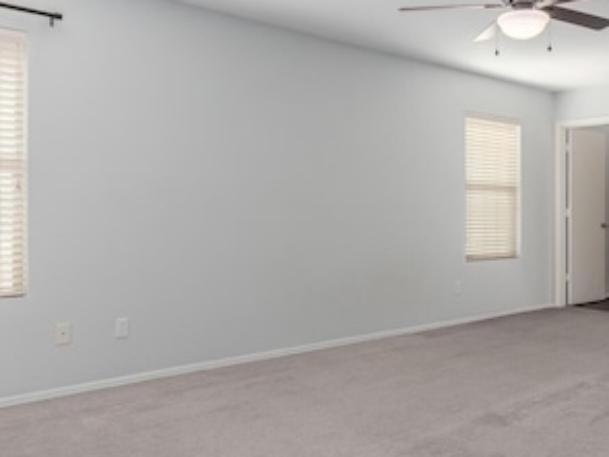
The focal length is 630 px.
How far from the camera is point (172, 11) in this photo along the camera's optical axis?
445 cm

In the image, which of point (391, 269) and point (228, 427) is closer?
point (228, 427)

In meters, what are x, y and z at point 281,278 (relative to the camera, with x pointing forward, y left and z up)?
(4.95, 0.14, -0.37)

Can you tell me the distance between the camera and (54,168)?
407 cm

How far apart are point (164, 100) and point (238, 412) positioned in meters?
2.09

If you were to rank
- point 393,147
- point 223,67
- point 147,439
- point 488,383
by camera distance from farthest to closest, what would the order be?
point 393,147 > point 223,67 > point 488,383 > point 147,439

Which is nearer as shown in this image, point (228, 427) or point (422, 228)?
point (228, 427)

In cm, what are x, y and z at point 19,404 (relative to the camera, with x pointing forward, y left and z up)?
(396, 155, -98)

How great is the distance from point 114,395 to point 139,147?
154 cm

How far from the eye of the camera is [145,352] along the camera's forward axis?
4411 millimetres

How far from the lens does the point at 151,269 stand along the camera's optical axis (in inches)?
174

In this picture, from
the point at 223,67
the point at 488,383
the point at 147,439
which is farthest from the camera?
the point at 223,67

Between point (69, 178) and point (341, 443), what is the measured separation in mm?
2297

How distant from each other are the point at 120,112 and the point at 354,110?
188cm

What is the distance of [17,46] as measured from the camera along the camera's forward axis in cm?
401

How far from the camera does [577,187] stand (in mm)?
6777

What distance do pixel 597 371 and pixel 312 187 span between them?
8.33 ft

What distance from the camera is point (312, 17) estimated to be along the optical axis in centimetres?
460

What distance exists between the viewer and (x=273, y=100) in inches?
192

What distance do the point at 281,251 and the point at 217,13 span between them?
1.77 m

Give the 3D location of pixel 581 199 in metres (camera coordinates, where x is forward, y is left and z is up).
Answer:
(6.85, -3.20, 0.33)

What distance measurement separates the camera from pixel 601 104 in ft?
20.7
